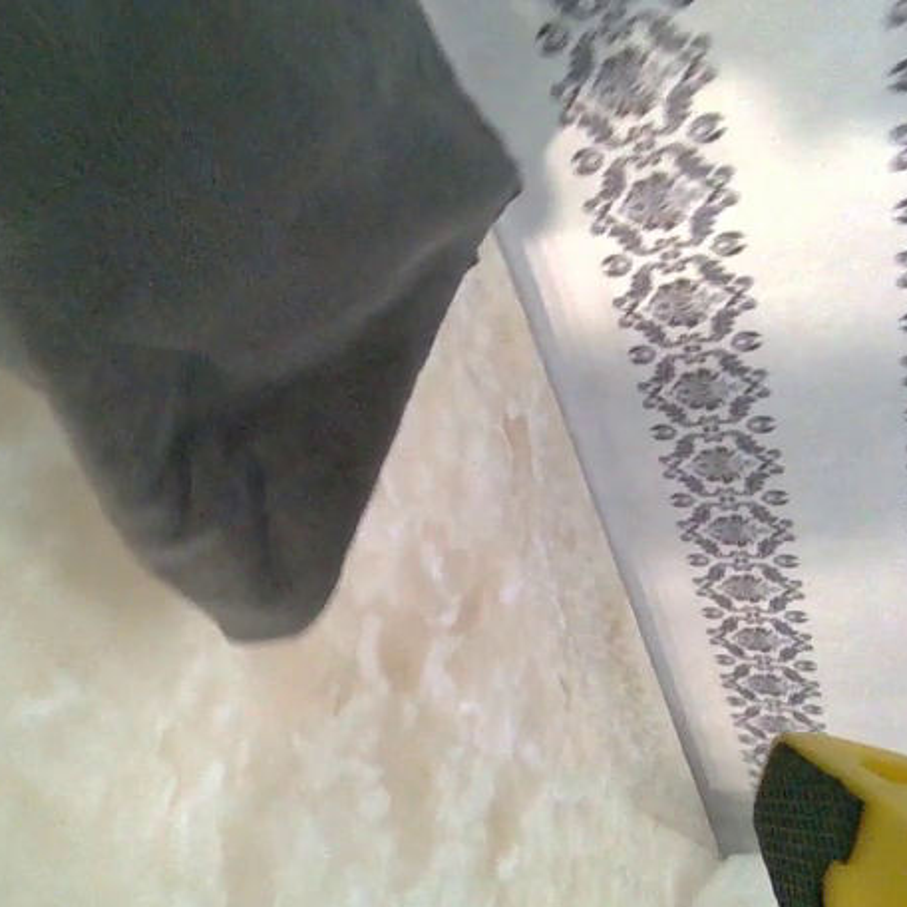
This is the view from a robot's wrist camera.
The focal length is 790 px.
Determine the displacement, expressed in the gripper frame, that brings the fingertips to the cloth at x=205, y=217. [centimetres] Return JSON. Count left and down and forward as positive.

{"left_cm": 3.6, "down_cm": -4.9, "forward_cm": 11.4}

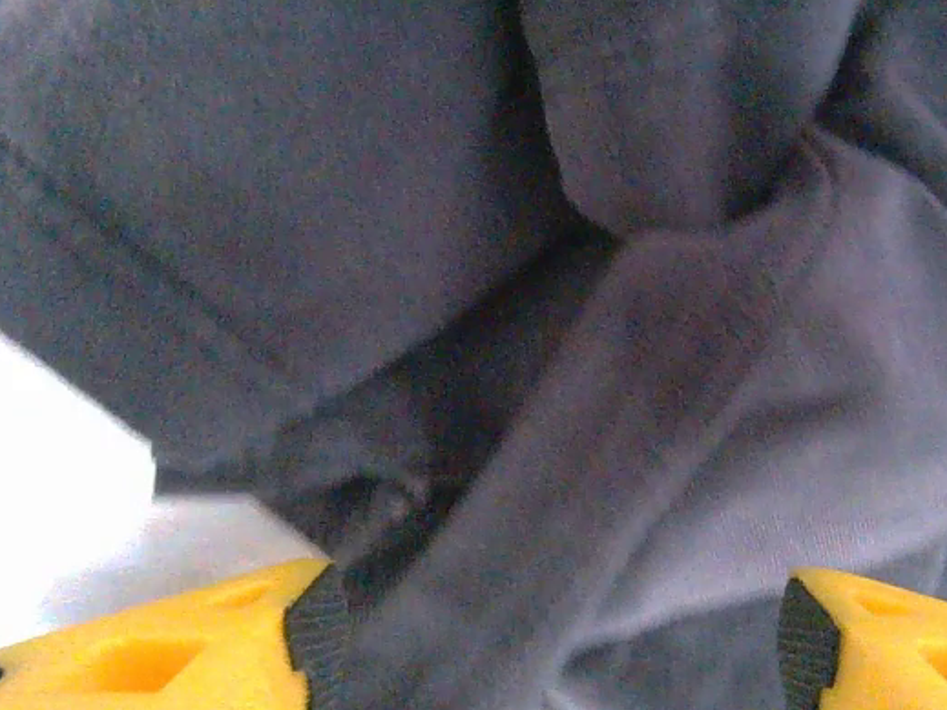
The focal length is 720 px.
Determine the displacement, expressed in the gripper frame, that brings the fingertips to the cloth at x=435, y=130. [centimetres] Return JSON. Count left and down and forward as positive.

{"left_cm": 2.3, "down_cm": -4.8, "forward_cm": 6.6}

